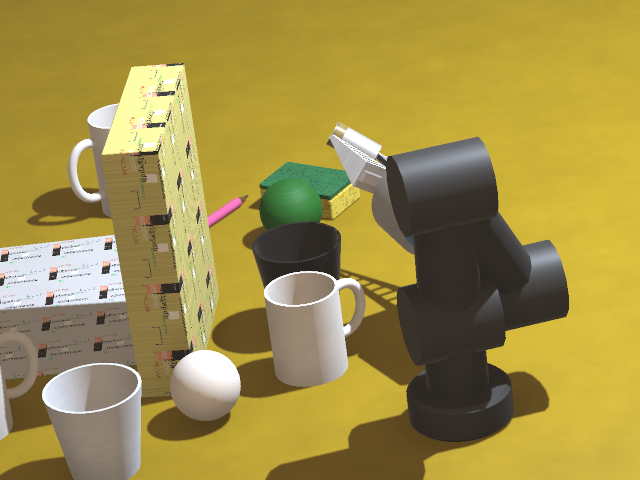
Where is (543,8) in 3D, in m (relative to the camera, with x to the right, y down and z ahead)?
(0.276, -0.286, 3.446)

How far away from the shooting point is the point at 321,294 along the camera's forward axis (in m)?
2.699

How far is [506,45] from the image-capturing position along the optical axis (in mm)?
3357

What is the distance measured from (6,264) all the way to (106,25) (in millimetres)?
658

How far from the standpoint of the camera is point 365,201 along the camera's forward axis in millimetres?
3020

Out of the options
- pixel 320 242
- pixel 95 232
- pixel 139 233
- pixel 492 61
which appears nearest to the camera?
pixel 139 233

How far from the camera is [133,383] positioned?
2563mm

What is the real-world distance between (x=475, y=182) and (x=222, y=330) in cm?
45.5

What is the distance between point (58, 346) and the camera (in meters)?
2.805

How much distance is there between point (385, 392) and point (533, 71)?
743mm

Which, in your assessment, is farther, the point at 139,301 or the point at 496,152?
the point at 496,152

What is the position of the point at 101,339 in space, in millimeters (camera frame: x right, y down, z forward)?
(-220, 100, 2808)

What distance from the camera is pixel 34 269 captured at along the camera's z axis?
2.967m

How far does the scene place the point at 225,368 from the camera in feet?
8.560

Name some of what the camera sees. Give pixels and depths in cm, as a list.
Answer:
- ball [205,385]: 259.6 cm

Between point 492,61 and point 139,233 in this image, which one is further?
point 492,61

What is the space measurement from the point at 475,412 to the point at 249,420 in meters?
0.229

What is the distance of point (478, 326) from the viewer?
251.0 cm
